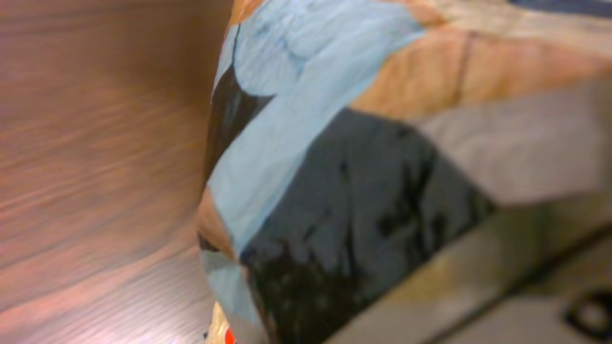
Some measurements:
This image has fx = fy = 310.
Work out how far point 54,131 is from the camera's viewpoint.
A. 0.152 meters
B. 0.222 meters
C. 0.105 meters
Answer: B
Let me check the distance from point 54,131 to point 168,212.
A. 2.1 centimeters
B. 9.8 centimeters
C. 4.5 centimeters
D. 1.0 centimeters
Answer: B
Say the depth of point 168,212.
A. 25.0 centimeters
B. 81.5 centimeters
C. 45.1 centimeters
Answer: A
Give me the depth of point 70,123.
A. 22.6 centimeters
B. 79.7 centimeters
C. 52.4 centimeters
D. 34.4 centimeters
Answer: A
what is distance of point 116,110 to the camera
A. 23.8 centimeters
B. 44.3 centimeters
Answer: A
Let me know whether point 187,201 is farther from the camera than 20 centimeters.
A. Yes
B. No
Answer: A
